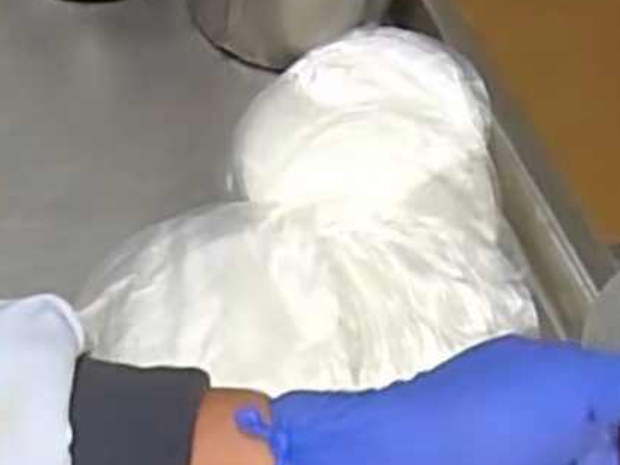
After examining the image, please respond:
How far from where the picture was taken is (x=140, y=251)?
0.539 meters

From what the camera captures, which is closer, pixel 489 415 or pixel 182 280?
pixel 489 415

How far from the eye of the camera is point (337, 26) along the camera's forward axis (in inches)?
24.91

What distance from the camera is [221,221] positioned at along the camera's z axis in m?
0.546

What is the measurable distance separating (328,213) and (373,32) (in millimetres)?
142

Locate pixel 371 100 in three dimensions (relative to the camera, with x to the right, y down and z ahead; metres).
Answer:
(0.037, -0.079, 0.586)

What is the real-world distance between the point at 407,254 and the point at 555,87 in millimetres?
1509

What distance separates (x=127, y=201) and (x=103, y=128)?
63mm

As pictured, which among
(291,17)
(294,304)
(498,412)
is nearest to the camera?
(498,412)

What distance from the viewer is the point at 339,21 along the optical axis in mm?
628

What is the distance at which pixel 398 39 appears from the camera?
0.619 meters

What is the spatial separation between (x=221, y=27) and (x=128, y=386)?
0.353 m

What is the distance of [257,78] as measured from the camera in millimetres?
633

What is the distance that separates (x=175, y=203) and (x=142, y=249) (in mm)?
37

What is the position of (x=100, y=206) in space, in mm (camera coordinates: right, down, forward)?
(-121, -15, 558)

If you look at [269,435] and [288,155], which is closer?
[269,435]

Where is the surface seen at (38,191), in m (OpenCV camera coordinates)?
(-0.159, -0.023, 0.558)

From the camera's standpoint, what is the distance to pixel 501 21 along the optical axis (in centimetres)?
188.4

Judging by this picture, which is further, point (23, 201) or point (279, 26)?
point (279, 26)

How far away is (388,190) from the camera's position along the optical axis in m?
0.558

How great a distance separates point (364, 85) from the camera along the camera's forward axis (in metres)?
0.593

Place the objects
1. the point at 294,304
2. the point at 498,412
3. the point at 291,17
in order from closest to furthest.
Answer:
the point at 498,412 < the point at 294,304 < the point at 291,17

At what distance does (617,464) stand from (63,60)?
0.432 m
